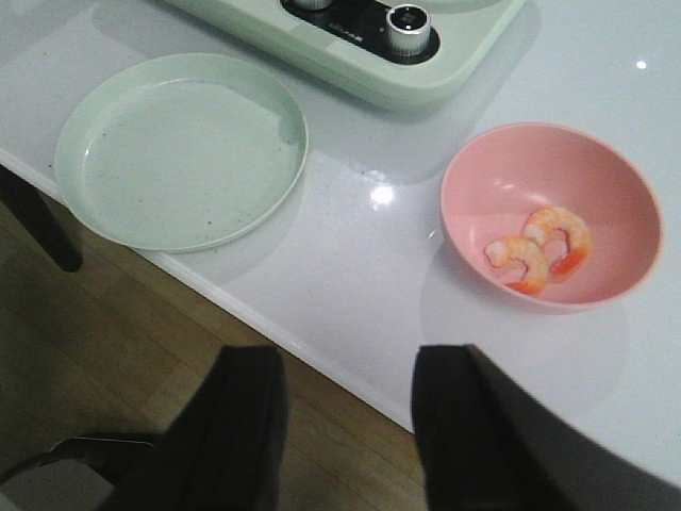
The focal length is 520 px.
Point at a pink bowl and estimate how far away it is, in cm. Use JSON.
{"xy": [521, 167], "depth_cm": 37.1}
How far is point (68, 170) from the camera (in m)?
0.39
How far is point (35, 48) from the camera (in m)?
0.47
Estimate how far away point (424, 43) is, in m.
0.38
